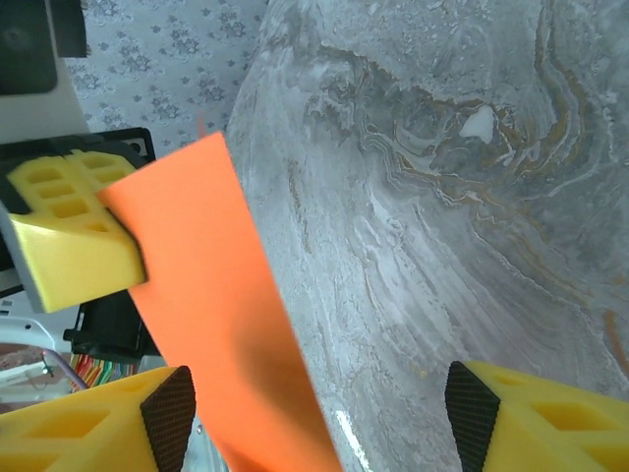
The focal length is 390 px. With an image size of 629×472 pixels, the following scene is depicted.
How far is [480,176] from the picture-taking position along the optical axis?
0.611 feet

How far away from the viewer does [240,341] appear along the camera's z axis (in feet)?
0.350

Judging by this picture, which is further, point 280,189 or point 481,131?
point 280,189

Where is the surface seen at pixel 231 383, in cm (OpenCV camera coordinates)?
(-2.6, 4.5, 11.8)

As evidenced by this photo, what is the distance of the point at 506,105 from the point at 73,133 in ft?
0.664

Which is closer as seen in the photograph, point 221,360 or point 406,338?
point 221,360

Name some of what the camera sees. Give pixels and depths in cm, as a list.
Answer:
- paper (216, 305): 10.7 cm

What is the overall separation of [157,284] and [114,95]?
0.635 meters

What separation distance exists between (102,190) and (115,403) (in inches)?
3.12

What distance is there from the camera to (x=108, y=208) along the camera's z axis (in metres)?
0.127

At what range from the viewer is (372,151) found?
26.8cm

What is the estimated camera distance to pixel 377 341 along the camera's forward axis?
8.77 inches

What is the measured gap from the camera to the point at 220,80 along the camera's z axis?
0.686 m

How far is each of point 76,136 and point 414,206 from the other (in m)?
0.172

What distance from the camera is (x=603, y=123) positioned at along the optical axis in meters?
0.143

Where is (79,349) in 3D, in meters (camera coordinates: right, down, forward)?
(-0.266, 0.127, 0.428)

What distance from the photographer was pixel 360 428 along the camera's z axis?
0.219 meters

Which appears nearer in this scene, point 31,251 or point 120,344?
point 31,251
